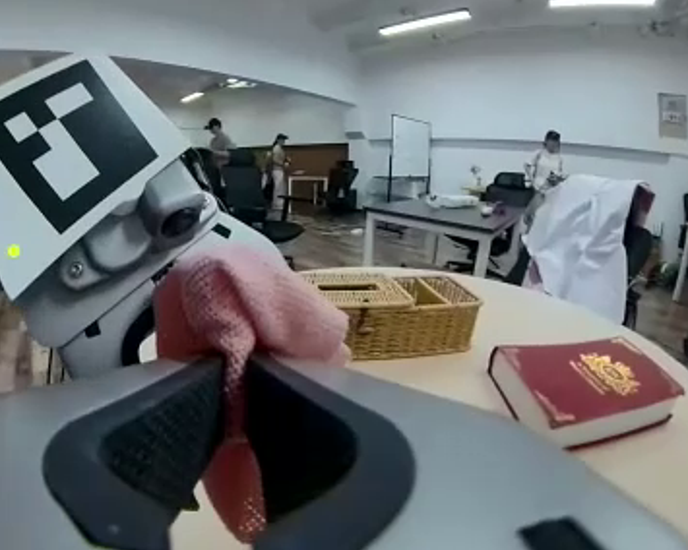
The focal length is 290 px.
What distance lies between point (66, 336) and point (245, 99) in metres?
5.959

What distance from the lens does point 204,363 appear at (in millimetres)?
94

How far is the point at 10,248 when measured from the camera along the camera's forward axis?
0.049 meters

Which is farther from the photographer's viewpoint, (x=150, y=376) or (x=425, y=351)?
(x=425, y=351)

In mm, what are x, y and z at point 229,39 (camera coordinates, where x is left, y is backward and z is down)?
(1245, -2700, -2921)

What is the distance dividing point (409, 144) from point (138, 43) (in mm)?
4012

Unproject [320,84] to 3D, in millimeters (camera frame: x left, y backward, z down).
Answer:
(213, -4198, -3079)

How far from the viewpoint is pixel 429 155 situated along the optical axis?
4.870 meters

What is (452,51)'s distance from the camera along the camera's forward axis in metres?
4.000

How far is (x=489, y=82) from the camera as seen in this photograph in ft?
12.957

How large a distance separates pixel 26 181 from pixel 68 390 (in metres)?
0.065

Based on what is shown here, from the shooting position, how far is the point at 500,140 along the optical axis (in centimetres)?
422.6

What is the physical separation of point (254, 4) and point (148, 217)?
4515 mm

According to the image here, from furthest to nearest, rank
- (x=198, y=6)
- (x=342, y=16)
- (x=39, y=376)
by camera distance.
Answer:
(x=342, y=16) > (x=198, y=6) > (x=39, y=376)

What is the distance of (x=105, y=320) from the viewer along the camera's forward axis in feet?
0.302

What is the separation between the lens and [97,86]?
65 mm

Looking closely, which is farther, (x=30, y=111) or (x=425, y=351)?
(x=425, y=351)

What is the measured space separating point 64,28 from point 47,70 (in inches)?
134.15

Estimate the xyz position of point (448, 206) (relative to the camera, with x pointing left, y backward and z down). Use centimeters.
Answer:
(-75.8, -211.7, -46.0)

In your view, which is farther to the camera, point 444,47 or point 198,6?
point 444,47

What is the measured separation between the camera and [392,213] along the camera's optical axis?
1.931 m

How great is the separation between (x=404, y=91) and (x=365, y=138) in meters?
1.095

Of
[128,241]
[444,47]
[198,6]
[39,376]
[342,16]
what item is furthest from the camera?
[444,47]
